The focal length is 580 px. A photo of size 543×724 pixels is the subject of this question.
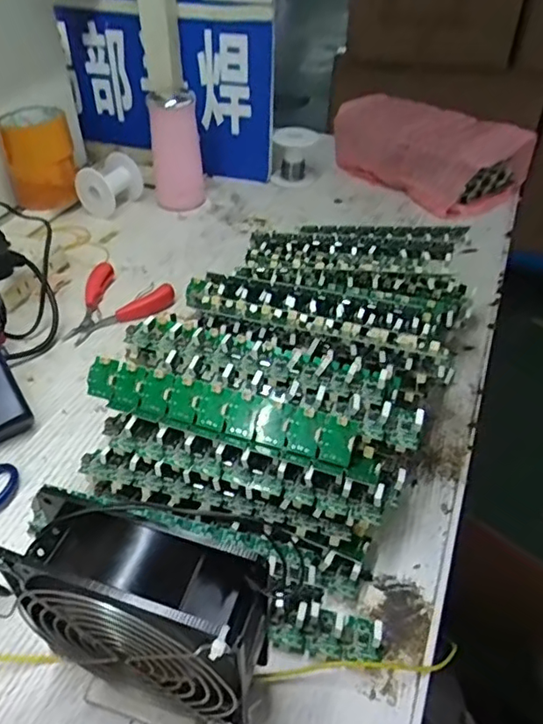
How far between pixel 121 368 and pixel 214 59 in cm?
49.5

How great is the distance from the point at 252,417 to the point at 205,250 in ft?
1.13

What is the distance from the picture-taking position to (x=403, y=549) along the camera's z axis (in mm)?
393

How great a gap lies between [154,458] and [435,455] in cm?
21.6

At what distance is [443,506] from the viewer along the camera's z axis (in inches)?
16.43

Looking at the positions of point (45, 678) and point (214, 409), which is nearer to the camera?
point (45, 678)

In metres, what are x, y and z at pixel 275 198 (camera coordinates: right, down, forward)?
(0.005, -0.215, 0.762)

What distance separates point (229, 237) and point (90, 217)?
0.19m

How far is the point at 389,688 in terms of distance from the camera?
12.84 inches

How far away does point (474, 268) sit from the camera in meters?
0.65

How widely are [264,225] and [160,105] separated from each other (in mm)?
187

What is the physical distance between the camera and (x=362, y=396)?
0.39 metres

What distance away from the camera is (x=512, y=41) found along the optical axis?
1110 mm

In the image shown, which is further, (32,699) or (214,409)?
(214,409)

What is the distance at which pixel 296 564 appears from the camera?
1.198 feet

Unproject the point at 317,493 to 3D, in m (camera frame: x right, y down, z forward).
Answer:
(0.030, 0.087, 0.378)

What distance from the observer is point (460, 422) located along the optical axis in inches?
18.83

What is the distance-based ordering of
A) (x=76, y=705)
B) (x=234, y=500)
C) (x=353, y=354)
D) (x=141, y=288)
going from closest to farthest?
(x=76, y=705) → (x=234, y=500) → (x=353, y=354) → (x=141, y=288)

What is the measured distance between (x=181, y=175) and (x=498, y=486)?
55.98 inches

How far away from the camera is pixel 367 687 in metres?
0.33

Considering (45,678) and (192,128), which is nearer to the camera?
(45,678)

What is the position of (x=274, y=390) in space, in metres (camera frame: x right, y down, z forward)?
(0.002, 0.020, 0.402)

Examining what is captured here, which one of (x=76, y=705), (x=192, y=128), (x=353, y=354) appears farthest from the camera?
(x=192, y=128)
